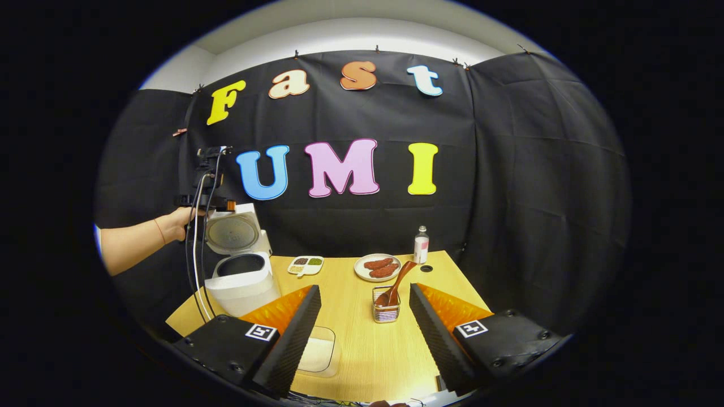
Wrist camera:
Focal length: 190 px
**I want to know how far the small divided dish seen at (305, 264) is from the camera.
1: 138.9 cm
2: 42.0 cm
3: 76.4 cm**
3

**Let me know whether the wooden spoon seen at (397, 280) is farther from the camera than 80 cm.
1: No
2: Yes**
1

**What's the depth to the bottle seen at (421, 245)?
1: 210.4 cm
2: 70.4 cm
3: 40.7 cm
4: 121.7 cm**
2

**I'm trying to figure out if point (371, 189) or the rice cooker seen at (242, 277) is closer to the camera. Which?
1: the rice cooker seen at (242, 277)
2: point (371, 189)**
1

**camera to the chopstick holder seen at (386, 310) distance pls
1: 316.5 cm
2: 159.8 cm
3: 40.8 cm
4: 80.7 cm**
3

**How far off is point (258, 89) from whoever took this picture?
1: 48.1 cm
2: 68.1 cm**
2

